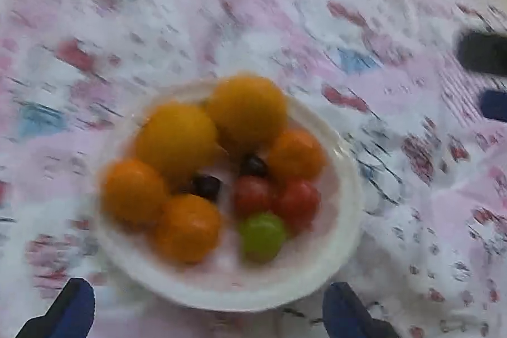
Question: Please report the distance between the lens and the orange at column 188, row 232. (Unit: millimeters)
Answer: 209mm

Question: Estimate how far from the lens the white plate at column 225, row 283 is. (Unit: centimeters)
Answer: 21.5cm

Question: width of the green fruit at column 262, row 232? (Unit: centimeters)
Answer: 3.0cm

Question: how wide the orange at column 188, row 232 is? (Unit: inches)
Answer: 1.5in

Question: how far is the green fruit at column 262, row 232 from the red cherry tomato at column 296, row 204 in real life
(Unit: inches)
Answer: 1.2in

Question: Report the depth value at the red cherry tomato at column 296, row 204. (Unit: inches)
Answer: 9.0in

